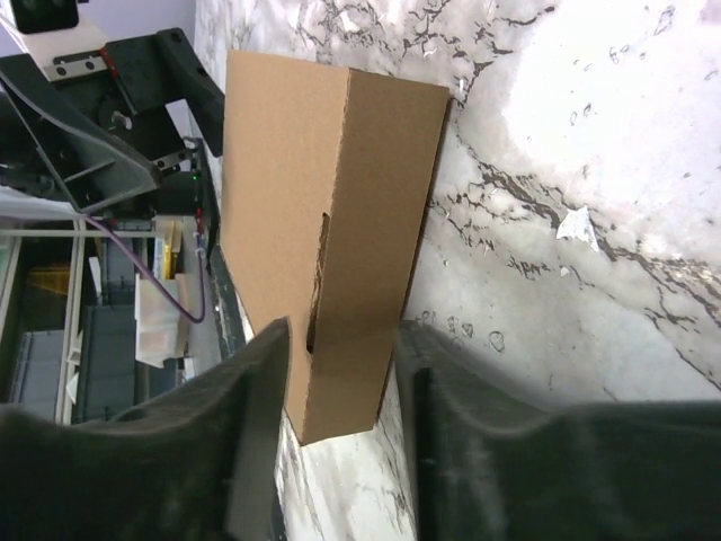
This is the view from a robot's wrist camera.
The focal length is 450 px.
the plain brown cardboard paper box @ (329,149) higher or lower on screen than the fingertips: higher
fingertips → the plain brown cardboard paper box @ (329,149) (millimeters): 58
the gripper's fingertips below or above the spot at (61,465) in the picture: above
